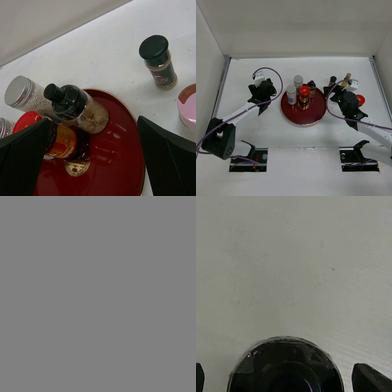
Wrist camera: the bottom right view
How far away does the surface at column 381, row 368 sit from the point where this was shot? Give it in cm.
Answer:
26.2 cm.
Can you tell how far the surface at column 219, row 287 is from the camera? Give it in cm.
Answer:
27.7 cm.
The surface at column 380, row 196 — depth? Give it in cm.
Answer:
31.9 cm.
what's the real distance the surface at column 376, row 218 to the surface at column 219, row 287
Give it in cm.
Answer:
16.0 cm.
Could you estimate how far the surface at column 376, row 218 is from the camera? Give it in cm.
Answer:
31.1 cm.
What's the distance from my viewpoint to the surface at column 242, row 286? Give it in cm.
Answer:
27.8 cm.
